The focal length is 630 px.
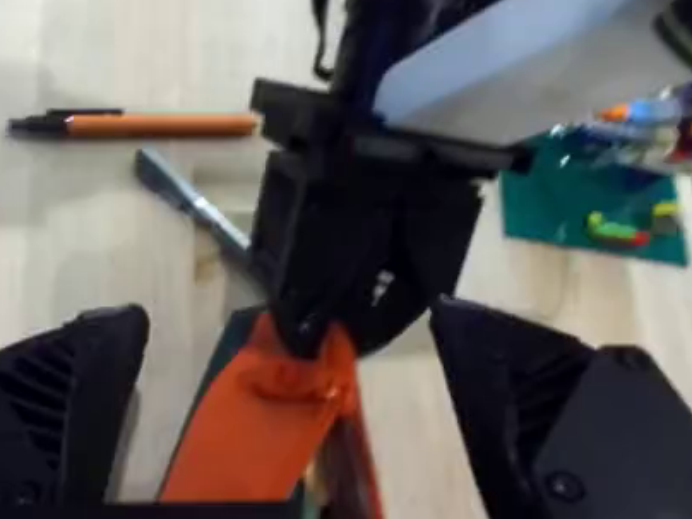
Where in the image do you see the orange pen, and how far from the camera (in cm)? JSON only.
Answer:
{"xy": [144, 127], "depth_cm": 36.5}

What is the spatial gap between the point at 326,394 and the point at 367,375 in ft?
0.383

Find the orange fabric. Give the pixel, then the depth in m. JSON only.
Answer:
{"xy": [264, 423], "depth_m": 0.264}

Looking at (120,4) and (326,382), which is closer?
(326,382)

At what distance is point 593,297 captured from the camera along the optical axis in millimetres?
460

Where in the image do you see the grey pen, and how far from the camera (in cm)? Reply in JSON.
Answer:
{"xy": [196, 202], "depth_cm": 36.0}

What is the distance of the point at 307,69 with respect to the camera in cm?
43.3

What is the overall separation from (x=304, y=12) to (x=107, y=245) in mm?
224

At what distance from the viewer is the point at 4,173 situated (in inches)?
13.13

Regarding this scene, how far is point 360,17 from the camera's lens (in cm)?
22.4

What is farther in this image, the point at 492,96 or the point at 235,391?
the point at 235,391

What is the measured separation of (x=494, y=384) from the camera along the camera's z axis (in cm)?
14.4

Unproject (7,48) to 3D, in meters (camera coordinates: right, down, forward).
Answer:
(-0.201, -0.126, 0.357)

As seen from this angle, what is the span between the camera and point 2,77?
350 mm

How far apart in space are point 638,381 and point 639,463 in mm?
24

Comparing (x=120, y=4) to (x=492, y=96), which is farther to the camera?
(x=120, y=4)

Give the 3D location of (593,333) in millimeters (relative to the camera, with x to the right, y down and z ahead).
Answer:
(169, 51, 450)

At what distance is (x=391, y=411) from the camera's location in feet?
1.230

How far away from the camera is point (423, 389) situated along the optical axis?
38.8 cm

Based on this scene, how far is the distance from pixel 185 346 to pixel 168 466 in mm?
65
